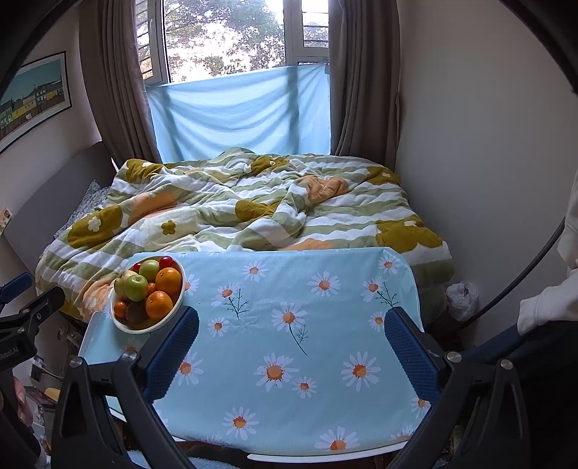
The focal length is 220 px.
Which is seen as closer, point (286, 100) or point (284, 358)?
point (284, 358)

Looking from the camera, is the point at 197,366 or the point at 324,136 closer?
the point at 197,366

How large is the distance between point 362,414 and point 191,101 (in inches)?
70.85

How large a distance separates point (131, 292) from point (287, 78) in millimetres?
1485

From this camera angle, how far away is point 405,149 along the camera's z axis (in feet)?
3.640

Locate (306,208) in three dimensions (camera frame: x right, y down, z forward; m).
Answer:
(0.071, -0.158, 0.913)

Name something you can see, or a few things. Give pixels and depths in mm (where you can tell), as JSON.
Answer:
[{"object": "white sleeve", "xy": [542, 306]}, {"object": "light blue daisy cloth", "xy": [289, 325], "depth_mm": 370}]

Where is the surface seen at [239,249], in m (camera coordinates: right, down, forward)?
(-0.151, 0.007, 0.661)

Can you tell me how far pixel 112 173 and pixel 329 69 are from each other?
1.752 meters

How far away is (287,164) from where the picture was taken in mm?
1150

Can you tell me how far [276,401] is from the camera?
0.899 feet

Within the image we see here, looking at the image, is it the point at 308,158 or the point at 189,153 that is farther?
the point at 189,153

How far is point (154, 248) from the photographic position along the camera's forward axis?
78.4 centimetres

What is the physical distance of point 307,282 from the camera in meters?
0.433

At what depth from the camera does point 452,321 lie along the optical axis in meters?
0.642

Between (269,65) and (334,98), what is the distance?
50.8 cm

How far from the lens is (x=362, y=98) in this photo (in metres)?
1.087

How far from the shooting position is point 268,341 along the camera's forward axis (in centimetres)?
34.8
